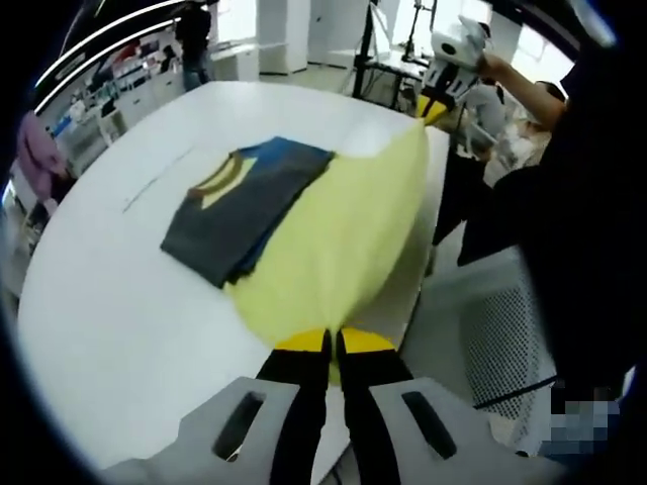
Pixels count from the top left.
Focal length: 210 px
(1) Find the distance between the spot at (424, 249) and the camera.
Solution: Maybe 31.5 cm.
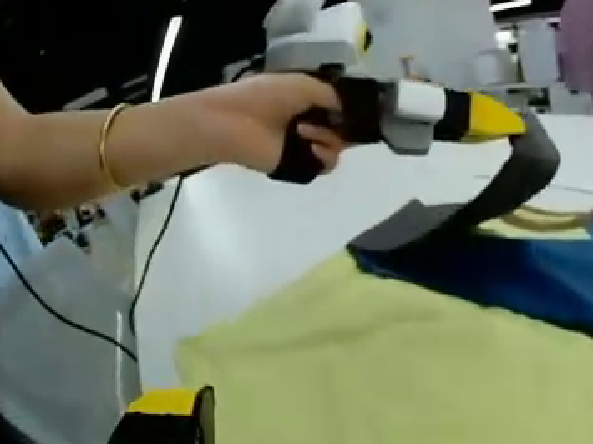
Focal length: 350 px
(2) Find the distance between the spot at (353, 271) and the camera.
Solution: Maybe 37.3 cm.
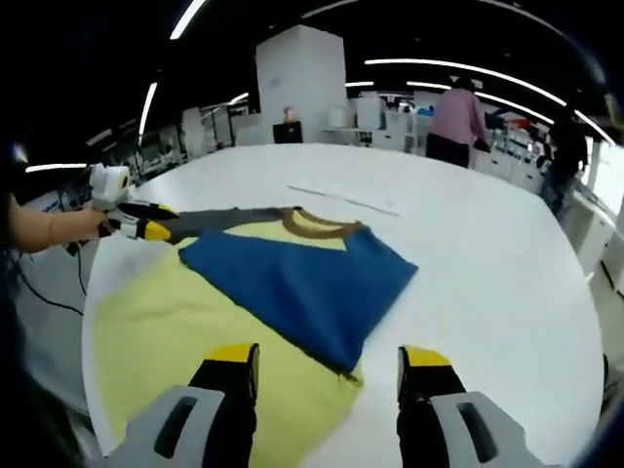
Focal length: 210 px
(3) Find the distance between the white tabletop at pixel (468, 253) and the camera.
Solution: Maybe 23.9 cm.
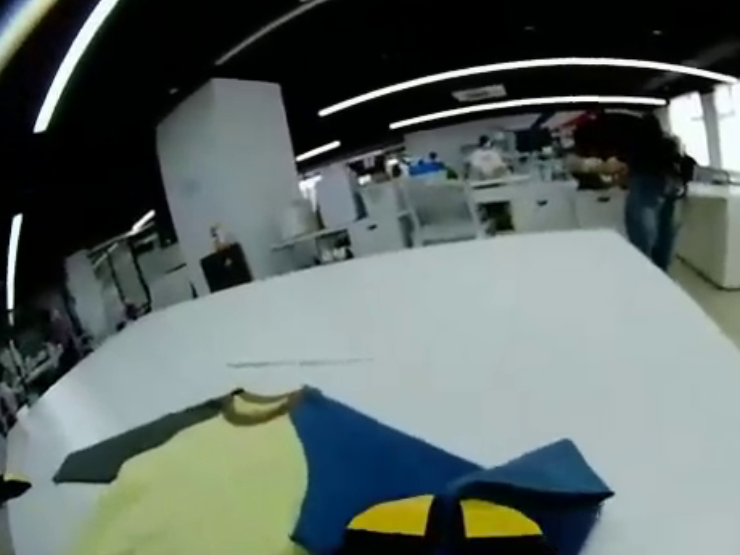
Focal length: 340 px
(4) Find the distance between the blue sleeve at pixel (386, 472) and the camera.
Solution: Maybe 22.5 cm.
